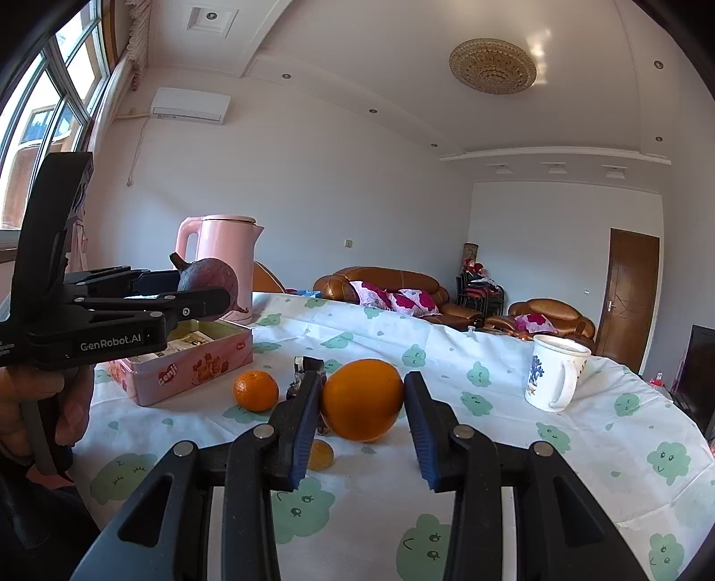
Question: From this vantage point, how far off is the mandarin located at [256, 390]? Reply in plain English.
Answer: About 0.25 m.

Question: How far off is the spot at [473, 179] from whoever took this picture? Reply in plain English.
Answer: Around 4.35 m.

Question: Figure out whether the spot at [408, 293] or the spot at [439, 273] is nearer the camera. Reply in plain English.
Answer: The closer one is the spot at [408, 293].

